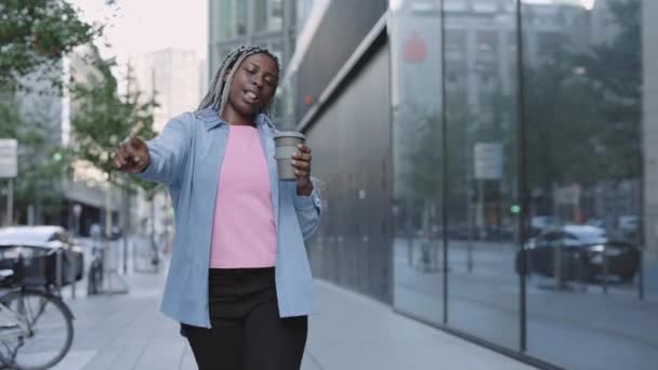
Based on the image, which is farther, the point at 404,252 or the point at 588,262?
the point at 404,252

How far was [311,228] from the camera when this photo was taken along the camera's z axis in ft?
9.09

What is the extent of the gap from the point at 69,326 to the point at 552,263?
4.09 metres

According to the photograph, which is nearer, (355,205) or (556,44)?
(556,44)

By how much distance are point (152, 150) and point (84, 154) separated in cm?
1619

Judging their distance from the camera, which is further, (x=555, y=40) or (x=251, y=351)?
(x=555, y=40)

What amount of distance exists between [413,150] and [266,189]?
8.39 m

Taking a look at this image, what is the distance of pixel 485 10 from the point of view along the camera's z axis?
8445mm

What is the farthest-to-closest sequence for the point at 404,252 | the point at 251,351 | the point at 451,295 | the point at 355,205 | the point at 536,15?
the point at 355,205 → the point at 404,252 → the point at 451,295 → the point at 536,15 → the point at 251,351

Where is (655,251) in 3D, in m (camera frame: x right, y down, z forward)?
(1.99, 0.41, 5.03)

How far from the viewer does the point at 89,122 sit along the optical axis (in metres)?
17.3

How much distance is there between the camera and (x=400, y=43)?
1127 centimetres

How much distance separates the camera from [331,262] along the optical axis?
18.3m

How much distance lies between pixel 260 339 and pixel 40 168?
162ft

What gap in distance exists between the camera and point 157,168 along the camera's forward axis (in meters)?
2.43

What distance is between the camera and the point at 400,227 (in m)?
11.4

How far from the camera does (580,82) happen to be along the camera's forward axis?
645 centimetres

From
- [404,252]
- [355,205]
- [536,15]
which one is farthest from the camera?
[355,205]

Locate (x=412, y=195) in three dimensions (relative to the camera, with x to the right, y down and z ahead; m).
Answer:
(1.12, 0.14, 11.01)

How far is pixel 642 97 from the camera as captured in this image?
516 cm

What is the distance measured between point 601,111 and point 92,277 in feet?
37.5

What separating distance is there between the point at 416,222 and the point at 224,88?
814 cm

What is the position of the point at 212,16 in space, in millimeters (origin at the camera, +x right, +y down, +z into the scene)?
(-4596, -6649, 32562)
